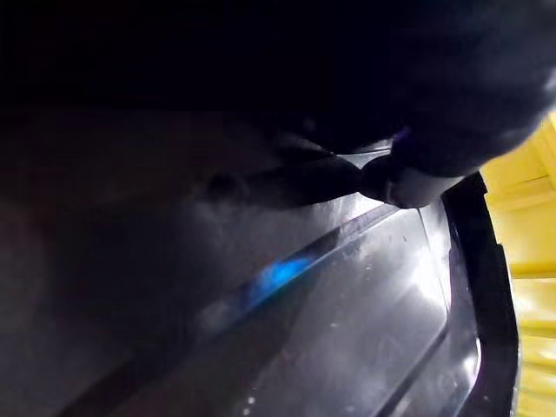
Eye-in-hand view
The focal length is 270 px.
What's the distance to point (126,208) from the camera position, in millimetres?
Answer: It's 58 mm away.
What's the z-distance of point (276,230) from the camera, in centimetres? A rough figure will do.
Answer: The depth is 8 cm.
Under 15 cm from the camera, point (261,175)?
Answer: Yes
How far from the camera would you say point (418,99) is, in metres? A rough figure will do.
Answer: Somewhere near 0.05 m.
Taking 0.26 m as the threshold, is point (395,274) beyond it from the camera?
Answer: No
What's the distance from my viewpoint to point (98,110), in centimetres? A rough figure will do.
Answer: Point (98,110) sits about 6 cm away.
